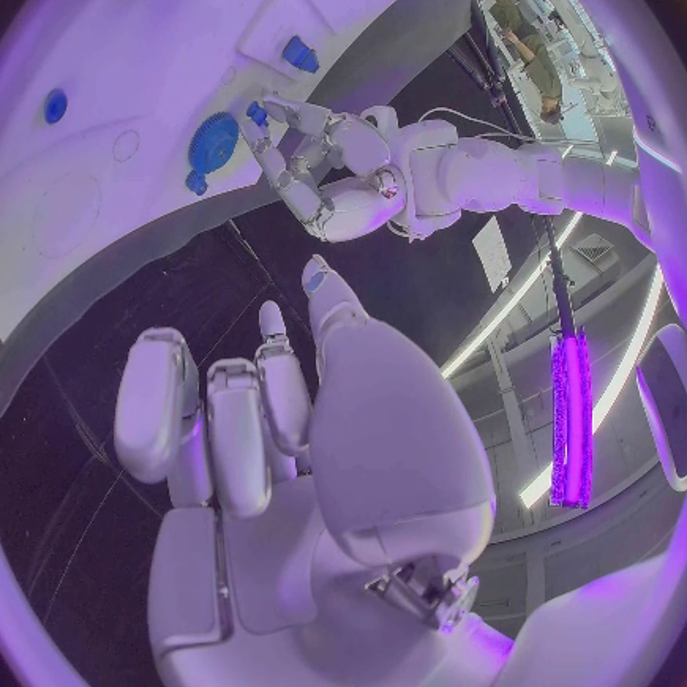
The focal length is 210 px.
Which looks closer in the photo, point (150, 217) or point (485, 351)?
point (150, 217)

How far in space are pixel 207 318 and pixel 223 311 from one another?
72mm

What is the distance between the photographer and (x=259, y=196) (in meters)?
0.395

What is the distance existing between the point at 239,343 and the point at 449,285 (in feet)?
3.392

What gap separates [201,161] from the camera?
0.521 ft

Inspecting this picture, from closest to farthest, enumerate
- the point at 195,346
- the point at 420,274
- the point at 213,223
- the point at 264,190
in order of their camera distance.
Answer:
the point at 213,223, the point at 264,190, the point at 195,346, the point at 420,274

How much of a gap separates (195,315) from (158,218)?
590 millimetres

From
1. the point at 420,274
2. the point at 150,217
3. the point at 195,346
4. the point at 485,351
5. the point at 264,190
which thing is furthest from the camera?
the point at 485,351

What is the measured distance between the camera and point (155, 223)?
174 millimetres

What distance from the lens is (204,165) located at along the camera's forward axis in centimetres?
16.4

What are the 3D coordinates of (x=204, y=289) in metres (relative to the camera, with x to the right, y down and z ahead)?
(-0.535, -0.169, 0.711)

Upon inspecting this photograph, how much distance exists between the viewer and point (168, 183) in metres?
0.154

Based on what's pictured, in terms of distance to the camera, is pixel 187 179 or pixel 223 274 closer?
pixel 187 179

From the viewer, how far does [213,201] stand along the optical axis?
26.1 centimetres

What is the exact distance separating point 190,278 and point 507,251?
62.69 inches

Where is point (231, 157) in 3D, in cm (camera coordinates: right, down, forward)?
(-14.4, -19.7, 21.6)

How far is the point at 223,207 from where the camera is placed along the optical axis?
0.299 meters

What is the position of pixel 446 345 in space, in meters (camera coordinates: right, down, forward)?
(0.583, 0.006, 1.140)

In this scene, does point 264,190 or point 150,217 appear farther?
point 264,190

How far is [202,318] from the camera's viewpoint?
689 mm

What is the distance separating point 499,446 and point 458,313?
1.845 m

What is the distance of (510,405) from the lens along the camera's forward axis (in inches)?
69.15
